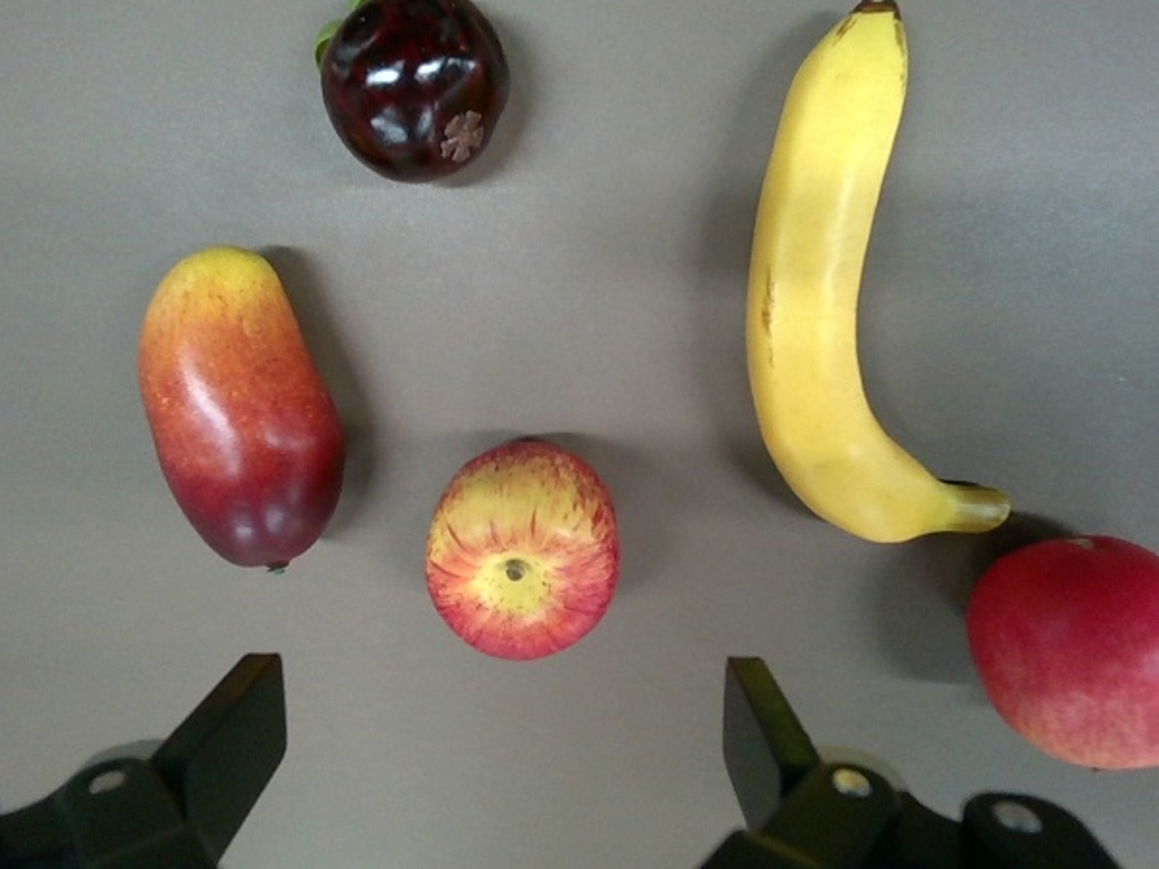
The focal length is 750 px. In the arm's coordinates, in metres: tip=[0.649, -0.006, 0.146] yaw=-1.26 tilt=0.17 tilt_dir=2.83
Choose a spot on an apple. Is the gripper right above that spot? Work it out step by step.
Apple: at (520, 555)
Where the gripper would land: (545, 543)
Error right in the image ≈ -0.009 m
Error up in the image ≈ -0.005 m
Image right, in the arm's axes = (cos(yaw), sin(yaw)) = (cos(-1.26), sin(-1.26)) = (0.306, -0.952)
Image up, in the arm's axes = (-sin(yaw), cos(yaw)) = (0.952, 0.306)
Move = error right × image right + error up × image up = -0.009 × (0.306, -0.952) + (-0.005) × (0.952, 0.306) = (-0.008, 0.007) m
Goal = tip + move = (0.649, -0.006) + (-0.008, 0.007) = (0.641, 0.001) m
Length of the move = √((-0.008)² + 0.007²) = 0.011 m
Lined up (within 0.02 m)? 0.011 < 0.02, so yes
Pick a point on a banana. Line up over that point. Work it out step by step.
Banana: at (856, 477)
Where the gripper would land: (545, 543)
Error right in the image ≈ 0.106 m
Error up in the image ≈ 0.015 m
Image right, in the arm's axes = (cos(yaw), sin(yaw)) = (cos(-1.26), sin(-1.26)) = (0.306, -0.952)
Image up, in the arm's axes = (-sin(yaw), cos(yaw)) = (0.952, 0.306)
Move = error right × image right + error up × image up = 0.106 × (0.306, -0.952) + 0.015 × (0.952, 0.306) = (0.047, -0.096) m
Goal = tip + move = (0.649, -0.006) + (0.047, -0.096) = (0.696, -0.102) m
Length of the move = √(0.047² + (-0.096)²) = 0.107 m
Lined up to begin with (within 0.02 m)? 0.107 ≥ 0.02, so no
